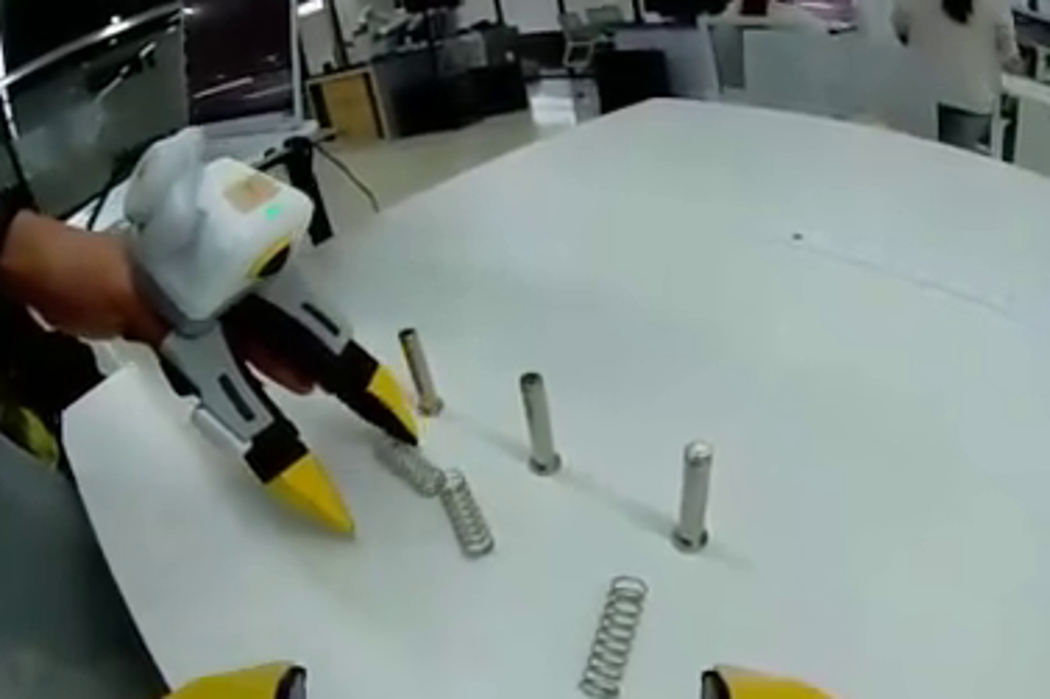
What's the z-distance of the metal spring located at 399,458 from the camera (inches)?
13.4
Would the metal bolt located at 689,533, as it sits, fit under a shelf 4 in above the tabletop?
Yep.
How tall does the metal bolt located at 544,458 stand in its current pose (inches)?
2.2
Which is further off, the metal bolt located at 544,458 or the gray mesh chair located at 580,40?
gray mesh chair
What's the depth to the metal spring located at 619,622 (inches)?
9.1
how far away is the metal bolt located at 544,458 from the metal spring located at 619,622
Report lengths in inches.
4.1
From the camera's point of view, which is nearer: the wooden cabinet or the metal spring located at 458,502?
metal spring
